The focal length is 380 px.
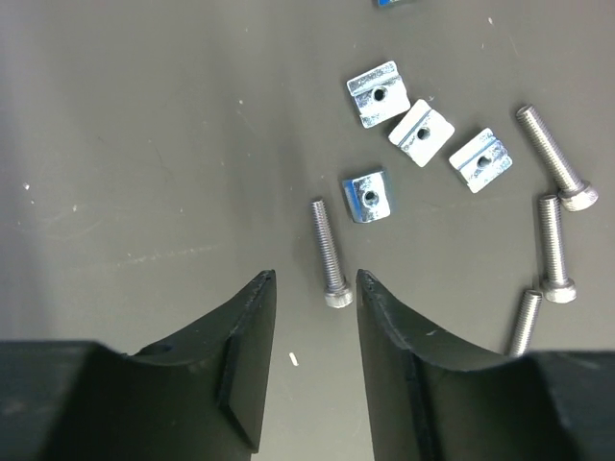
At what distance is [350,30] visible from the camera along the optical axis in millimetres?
142

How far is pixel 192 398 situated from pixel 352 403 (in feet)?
0.530

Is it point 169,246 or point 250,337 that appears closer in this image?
point 250,337

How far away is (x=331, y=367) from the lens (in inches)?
7.41

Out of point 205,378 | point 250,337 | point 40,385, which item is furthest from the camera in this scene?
point 250,337

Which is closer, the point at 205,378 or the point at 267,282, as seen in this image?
the point at 205,378

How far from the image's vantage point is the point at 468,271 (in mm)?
172

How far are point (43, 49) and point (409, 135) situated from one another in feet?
0.479

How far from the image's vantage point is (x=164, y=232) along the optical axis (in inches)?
6.55

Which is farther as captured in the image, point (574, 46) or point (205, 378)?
point (574, 46)

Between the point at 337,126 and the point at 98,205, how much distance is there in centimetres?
10.9

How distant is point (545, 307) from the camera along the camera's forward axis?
0.178 m

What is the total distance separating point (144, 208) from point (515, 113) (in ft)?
0.527

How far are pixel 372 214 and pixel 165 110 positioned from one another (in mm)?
94

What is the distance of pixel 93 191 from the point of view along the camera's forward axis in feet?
0.527

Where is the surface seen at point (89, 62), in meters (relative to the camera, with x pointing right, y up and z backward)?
(-0.087, 0.066, -0.145)

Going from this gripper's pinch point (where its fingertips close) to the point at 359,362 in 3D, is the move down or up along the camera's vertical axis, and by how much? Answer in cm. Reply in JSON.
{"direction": "down", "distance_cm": 4.7}

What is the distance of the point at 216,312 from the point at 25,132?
12.4cm

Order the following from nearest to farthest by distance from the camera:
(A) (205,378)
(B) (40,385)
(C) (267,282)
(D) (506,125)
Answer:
1. (B) (40,385)
2. (A) (205,378)
3. (C) (267,282)
4. (D) (506,125)

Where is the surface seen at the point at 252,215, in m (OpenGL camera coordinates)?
(-0.026, 0.007, -0.164)

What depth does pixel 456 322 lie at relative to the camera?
18.0cm

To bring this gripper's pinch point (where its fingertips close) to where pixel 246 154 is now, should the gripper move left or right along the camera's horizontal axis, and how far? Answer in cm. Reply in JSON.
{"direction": "left", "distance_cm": 2.8}

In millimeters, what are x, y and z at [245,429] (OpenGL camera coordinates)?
(-16, -47, -89)

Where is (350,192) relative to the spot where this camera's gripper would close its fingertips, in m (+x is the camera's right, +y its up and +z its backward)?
(0.015, 0.035, -0.007)

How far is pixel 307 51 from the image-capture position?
144 millimetres

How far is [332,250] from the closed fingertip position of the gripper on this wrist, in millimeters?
22

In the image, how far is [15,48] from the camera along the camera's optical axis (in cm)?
14.3
